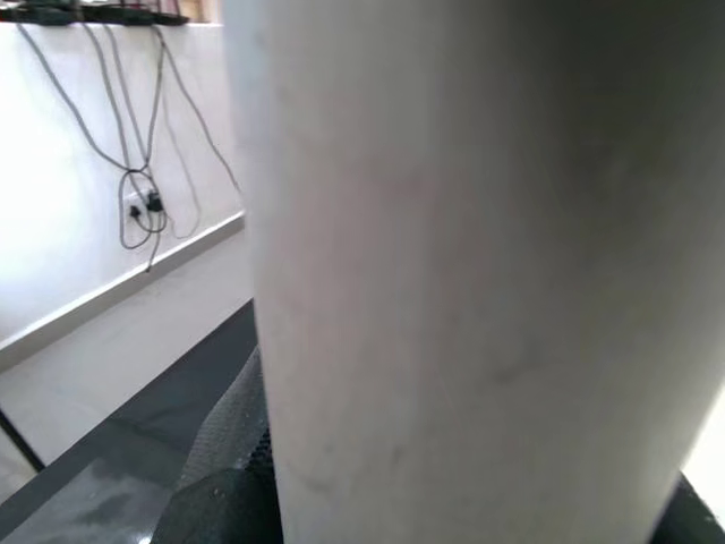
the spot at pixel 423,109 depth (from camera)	1.7 in
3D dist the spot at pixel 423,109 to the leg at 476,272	0.7 in
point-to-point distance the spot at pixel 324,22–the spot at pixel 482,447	1.9 in
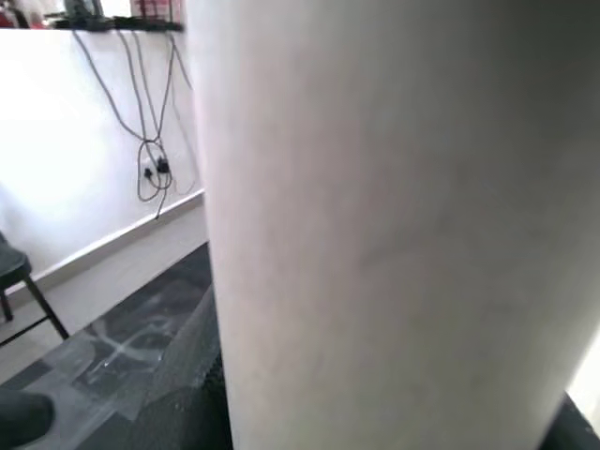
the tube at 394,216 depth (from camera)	1.9 in
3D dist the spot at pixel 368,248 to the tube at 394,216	0.2 in
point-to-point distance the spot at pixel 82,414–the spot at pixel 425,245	8.6 in
